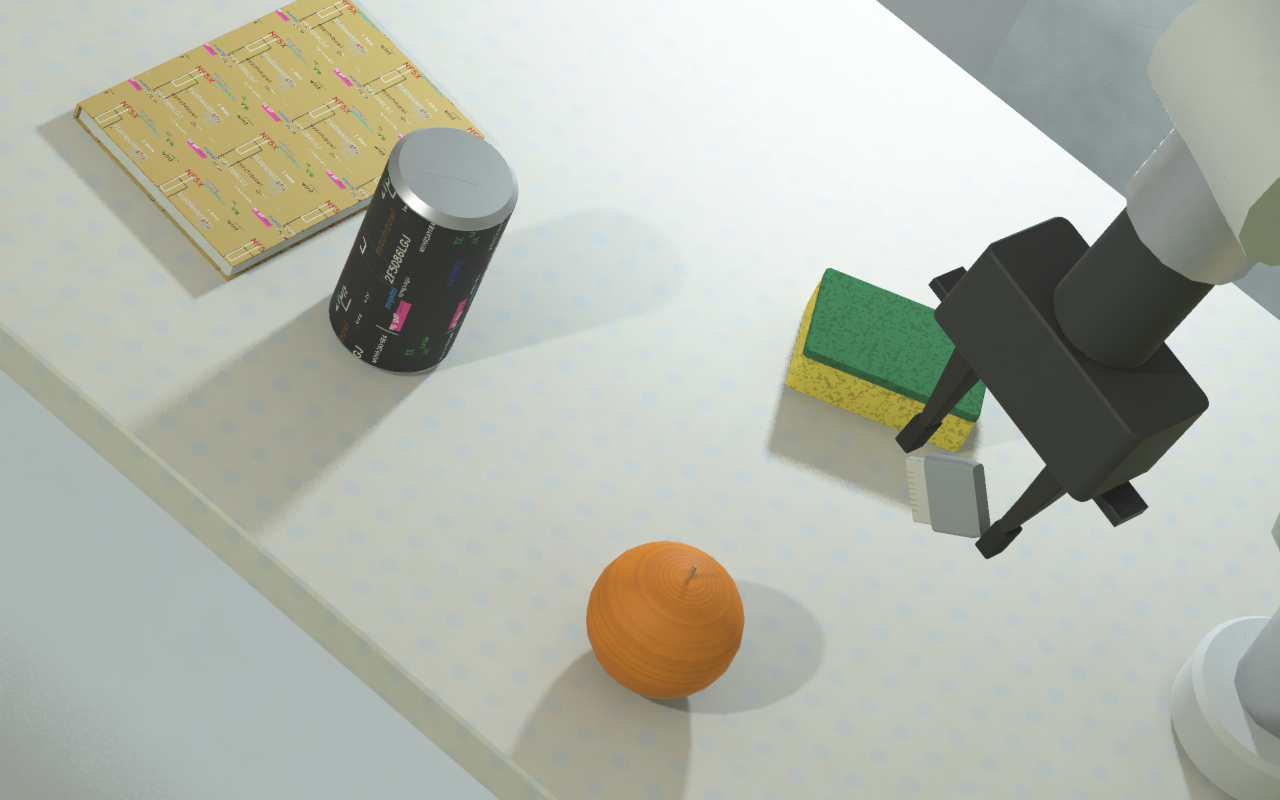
Out of the surface at <1042, 617> and the plug located at <949, 494>, which one is the farther away? Reply in plain English.
Answer:
Looks like the surface at <1042, 617>.
The sponge located at <877, 357> is how far from the camera? Reply in plain English.
Answer:
2.16 meters from the camera.
Determine the distance from the can located at <422, 249> to the surface at <1042, 617>. Reply in plain English.
Answer:
I get 0.38 meters.
